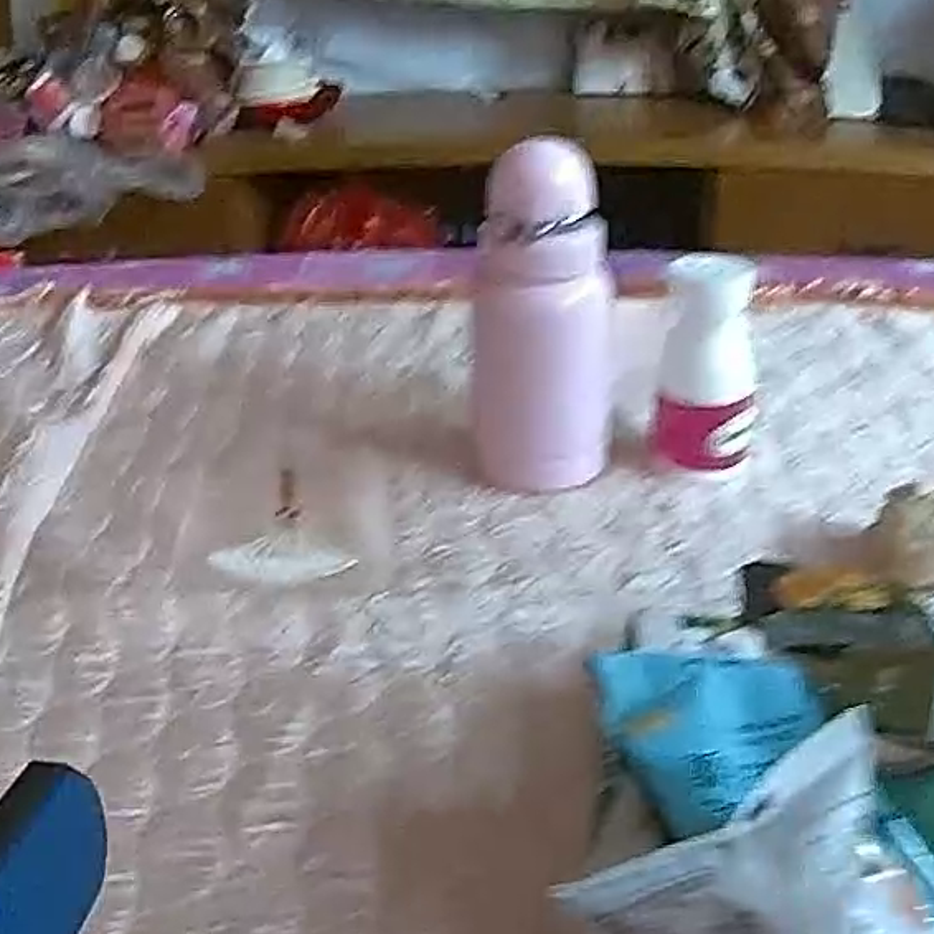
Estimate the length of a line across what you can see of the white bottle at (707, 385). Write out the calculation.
True size ≈ 10.7 cm
Edge pixels: (700, 472), (718, 257)
Size in pixels = √((718 - 700)² + (472 - 257)²) = 216 px
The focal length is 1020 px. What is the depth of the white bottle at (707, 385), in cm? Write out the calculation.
Distance = focal length × true size / size in pixels = 1020 × 10.7 / 216 = 50.5 cm
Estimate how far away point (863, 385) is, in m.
0.606
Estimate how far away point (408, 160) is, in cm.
147.2
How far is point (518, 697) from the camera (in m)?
0.379
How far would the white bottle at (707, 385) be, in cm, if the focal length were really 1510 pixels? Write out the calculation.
Distance = focal length × true size / size in pixels = 1510 × 10.7 / 216 = 74.8 cm
